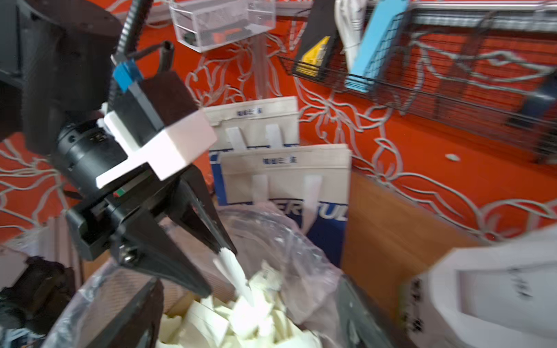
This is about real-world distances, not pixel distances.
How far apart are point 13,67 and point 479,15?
1.858 feet

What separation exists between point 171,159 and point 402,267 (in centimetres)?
52.5

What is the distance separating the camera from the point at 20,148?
0.487 metres

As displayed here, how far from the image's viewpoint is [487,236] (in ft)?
1.839

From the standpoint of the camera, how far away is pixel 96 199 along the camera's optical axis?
0.142 meters

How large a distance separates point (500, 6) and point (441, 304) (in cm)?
39.1

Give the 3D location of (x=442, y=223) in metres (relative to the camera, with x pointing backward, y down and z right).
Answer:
(-0.582, 0.101, 0.367)

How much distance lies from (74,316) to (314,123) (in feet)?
2.401

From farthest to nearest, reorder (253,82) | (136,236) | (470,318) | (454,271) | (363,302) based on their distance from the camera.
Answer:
1. (253,82)
2. (454,271)
3. (470,318)
4. (136,236)
5. (363,302)

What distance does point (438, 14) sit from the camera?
0.410 meters

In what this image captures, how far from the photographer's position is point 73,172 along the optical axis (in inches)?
6.48

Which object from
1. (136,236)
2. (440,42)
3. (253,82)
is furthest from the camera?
(253,82)

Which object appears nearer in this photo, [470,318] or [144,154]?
[144,154]

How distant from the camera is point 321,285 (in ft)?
0.692

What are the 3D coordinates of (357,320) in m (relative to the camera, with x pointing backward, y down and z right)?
(-0.086, 0.046, 0.026)

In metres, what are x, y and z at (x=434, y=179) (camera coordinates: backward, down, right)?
(-0.588, 0.009, 0.357)

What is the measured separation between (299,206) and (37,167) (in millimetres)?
674

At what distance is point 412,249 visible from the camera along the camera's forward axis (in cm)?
53.4

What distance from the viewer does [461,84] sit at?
1.508 ft

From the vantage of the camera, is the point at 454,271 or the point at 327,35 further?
the point at 327,35

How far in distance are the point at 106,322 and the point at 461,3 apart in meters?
0.631

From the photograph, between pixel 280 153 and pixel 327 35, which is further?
pixel 327 35

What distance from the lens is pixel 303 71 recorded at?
53.4cm
